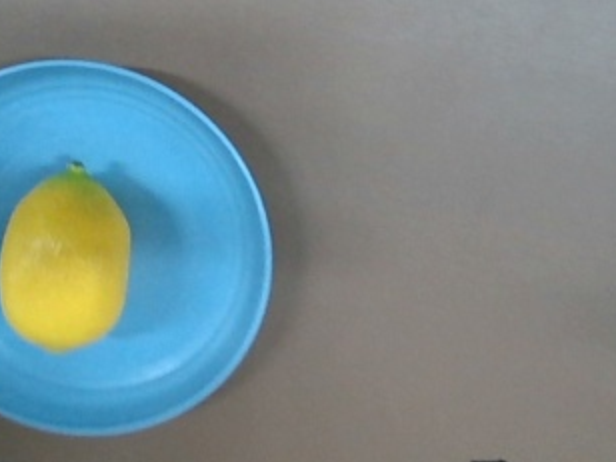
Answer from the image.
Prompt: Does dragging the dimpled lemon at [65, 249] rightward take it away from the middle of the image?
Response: no

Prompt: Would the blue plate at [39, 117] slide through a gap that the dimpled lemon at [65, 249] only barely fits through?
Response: no

